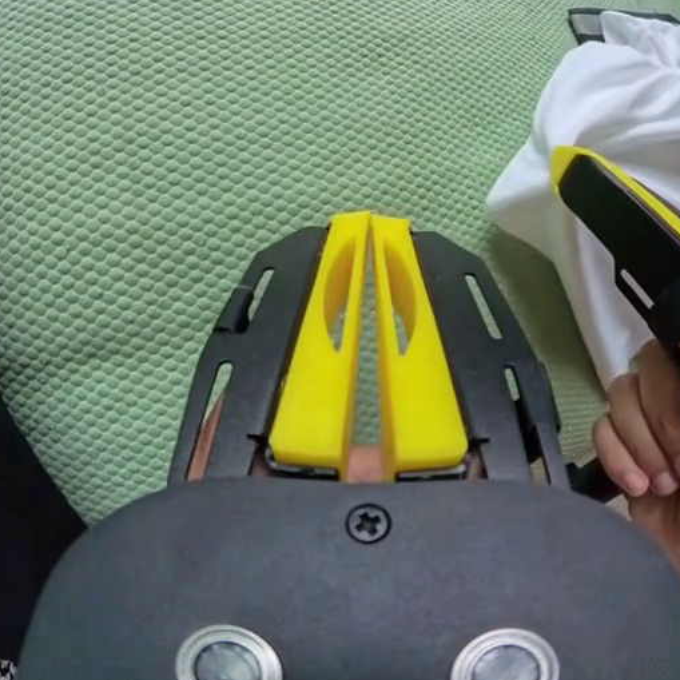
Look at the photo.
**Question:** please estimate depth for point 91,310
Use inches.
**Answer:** 7 inches

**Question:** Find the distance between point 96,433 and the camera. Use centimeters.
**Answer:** 19 centimeters

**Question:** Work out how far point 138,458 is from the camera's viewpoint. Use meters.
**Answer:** 0.20 meters

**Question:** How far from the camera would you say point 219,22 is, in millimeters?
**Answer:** 168 millimeters

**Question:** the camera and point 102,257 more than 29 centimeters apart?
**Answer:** no

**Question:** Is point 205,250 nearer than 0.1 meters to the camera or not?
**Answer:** no

